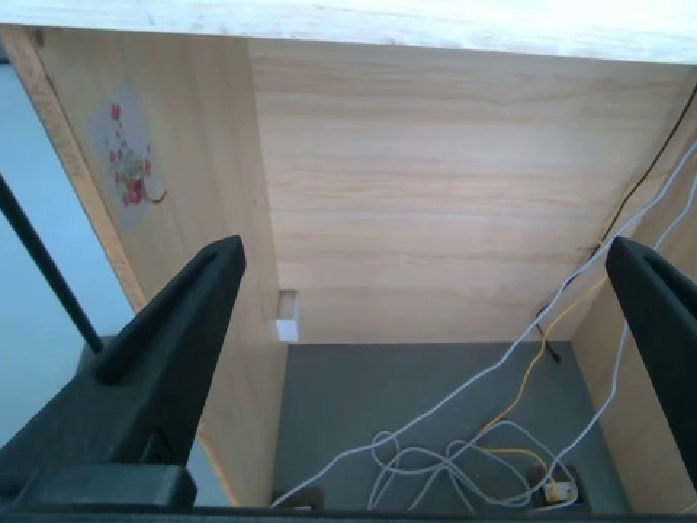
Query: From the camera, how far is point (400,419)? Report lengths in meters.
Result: Around 1.072 m.
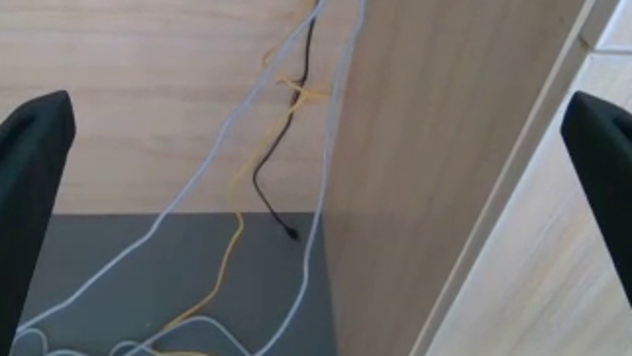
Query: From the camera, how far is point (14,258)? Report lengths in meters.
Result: Around 0.097 m.
